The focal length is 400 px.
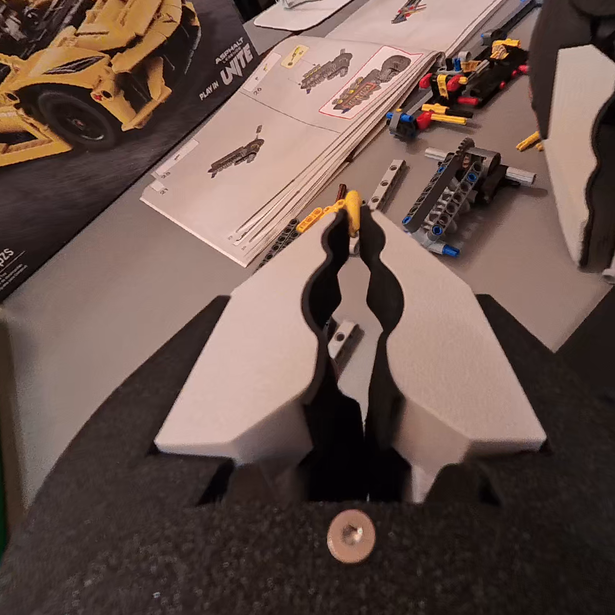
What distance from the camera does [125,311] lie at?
0.318 meters

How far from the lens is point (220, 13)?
419mm

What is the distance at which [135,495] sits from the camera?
6.5 centimetres

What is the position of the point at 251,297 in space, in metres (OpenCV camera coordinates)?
(-0.012, -0.004, 0.099)

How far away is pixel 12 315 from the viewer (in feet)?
1.242

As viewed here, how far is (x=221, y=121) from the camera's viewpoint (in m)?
0.419

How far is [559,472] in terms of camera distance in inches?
2.34

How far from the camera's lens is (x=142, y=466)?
6.9 cm

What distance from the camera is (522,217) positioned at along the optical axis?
0.211 meters

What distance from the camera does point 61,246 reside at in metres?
0.410

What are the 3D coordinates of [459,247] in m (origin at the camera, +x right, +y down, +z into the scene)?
(0.091, -0.037, 0.219)

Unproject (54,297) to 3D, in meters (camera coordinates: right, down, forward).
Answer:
(-0.208, -0.014, 0.368)
